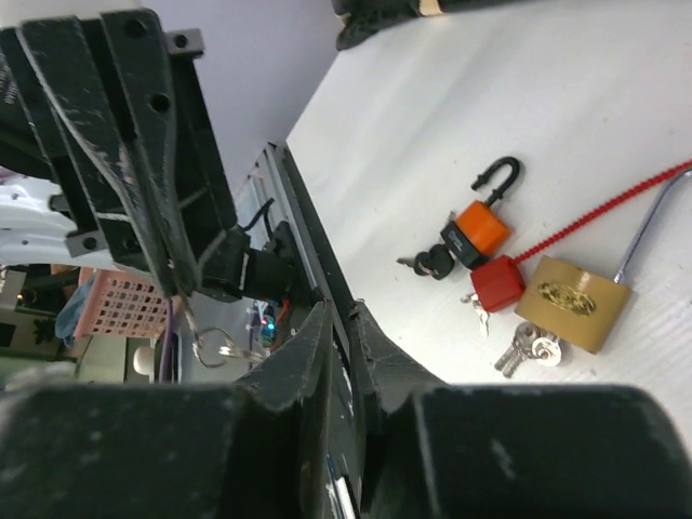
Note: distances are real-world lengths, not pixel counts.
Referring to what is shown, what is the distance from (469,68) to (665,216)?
0.24m

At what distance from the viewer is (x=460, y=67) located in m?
0.42

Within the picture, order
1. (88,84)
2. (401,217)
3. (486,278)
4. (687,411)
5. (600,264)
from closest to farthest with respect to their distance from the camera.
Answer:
(88,84) < (687,411) < (600,264) < (486,278) < (401,217)

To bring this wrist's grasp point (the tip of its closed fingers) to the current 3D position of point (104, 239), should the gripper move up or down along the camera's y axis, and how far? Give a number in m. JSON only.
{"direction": "up", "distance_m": 0.027}

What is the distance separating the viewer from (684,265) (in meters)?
0.23

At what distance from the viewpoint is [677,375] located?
0.22 meters

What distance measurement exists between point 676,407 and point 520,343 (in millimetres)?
91

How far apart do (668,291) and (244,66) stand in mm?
628

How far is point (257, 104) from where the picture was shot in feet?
2.31

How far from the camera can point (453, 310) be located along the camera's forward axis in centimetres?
34.8

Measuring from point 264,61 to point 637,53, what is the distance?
0.53 m

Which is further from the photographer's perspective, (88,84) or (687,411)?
(687,411)

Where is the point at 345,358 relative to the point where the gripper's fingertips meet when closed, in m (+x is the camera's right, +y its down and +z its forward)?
(0.002, 0.085, 0.293)

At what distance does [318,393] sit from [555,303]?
0.22m

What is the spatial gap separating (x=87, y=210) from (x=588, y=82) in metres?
0.34

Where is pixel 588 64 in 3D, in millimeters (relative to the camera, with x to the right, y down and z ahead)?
(180, -146, 309)

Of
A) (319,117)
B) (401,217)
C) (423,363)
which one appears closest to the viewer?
(423,363)

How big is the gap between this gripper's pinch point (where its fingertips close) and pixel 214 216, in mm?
87

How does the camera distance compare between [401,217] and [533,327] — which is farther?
[401,217]

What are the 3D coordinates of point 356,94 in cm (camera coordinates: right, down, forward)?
(1.4, -22.3, 56.5)

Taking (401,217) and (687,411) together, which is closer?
(687,411)

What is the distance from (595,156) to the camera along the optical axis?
28.8 cm

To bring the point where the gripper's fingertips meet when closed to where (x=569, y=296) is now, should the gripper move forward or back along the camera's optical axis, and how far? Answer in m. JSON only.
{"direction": "forward", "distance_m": 0.112}

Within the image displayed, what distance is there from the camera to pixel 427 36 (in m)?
0.47

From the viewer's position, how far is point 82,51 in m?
0.16

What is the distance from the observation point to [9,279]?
758 millimetres

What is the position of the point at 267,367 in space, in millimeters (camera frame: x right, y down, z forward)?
(-16, 22, 88)
